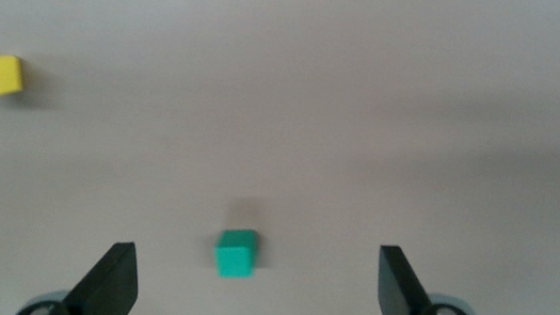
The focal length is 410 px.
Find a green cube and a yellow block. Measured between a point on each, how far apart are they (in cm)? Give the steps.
Green cube: at (236, 248), depth ≈ 57.4 cm
Yellow block: at (1, 71), depth ≈ 57.3 cm
Gap in the image plane ≈ 41.1 cm
Depth gap = 57.4 - 57.3 = 0.1 cm
Distance = √(gap in the image plane² + depth gap²) = √(41.1² + 0.1²) = 41.1 cm
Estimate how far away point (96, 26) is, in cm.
57.9
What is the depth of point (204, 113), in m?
0.59
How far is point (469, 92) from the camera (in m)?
0.55
